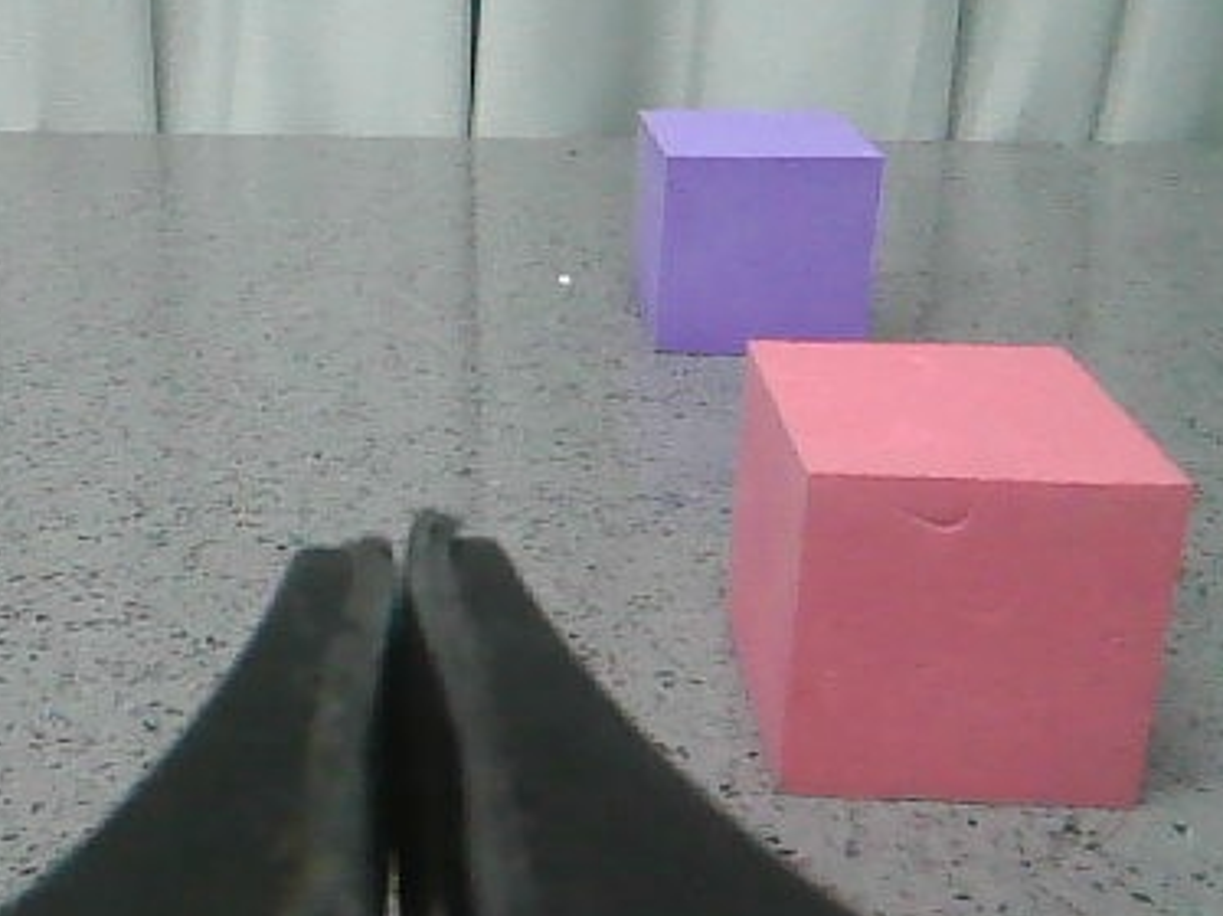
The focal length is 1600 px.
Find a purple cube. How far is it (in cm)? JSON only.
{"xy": [760, 201], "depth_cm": 45.3}
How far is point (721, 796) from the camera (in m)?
0.271
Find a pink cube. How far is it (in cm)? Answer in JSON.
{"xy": [956, 515], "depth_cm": 25.3}
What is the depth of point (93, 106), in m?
0.735
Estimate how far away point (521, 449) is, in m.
0.405
